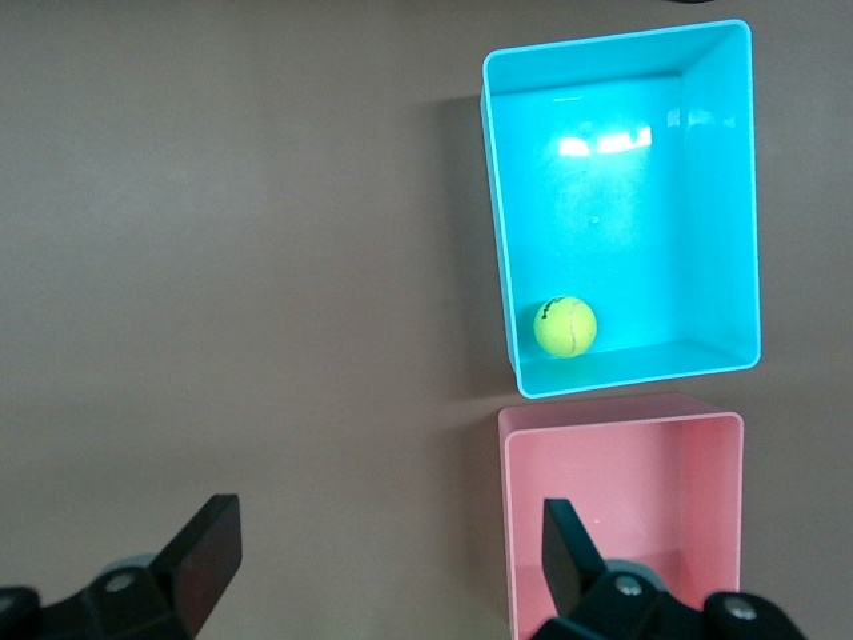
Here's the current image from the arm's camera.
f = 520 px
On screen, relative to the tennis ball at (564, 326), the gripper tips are lower.
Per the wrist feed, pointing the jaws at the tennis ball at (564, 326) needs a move up.
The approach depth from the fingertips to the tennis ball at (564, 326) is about 371 mm.
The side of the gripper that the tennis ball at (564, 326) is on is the right.
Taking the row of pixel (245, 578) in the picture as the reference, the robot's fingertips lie above it.
